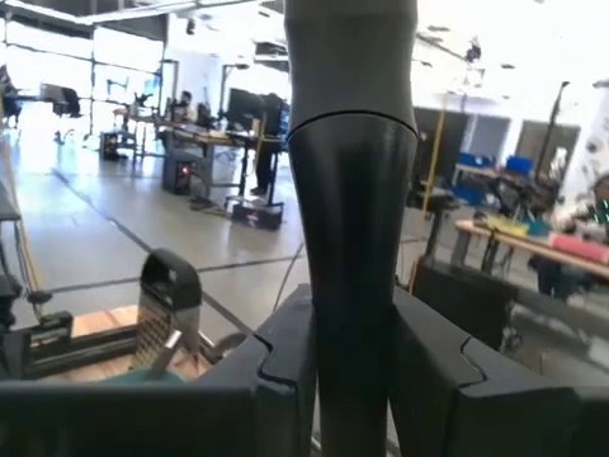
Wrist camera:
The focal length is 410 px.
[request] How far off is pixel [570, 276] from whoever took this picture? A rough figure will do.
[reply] 2.55 metres
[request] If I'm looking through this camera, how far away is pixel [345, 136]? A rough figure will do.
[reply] 0.08 metres
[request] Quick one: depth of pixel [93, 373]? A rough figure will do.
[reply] 0.73 metres
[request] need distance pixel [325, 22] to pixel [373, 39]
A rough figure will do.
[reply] 0.01 metres
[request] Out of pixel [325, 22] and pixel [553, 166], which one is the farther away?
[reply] pixel [553, 166]
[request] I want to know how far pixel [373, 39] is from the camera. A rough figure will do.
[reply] 0.08 metres
